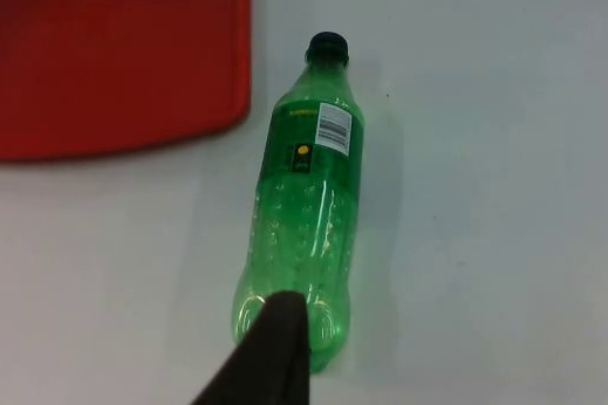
(1) Which is closer to the camera if you compare the bottle seen at (x=309, y=179) and the black cap seen at (x=328, y=47)?
(A) the black cap
(B) the bottle
Solution: B
